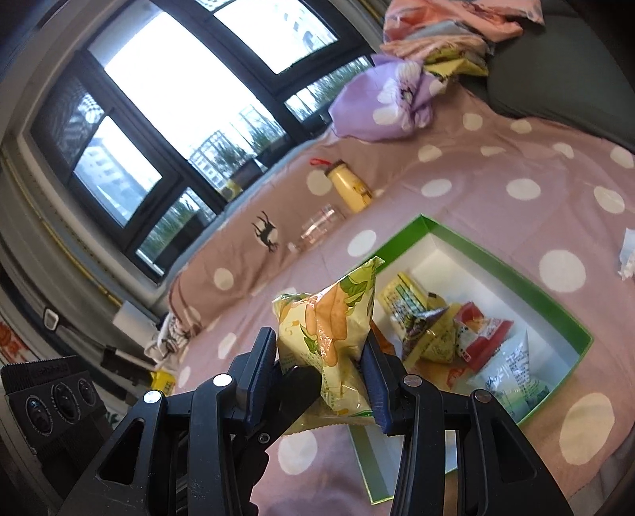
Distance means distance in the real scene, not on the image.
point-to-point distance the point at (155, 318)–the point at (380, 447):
142.1 cm
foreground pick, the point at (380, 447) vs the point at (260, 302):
The point at (380, 447)
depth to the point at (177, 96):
90.0 cm
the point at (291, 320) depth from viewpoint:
10.5 cm
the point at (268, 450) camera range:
27.9 cm
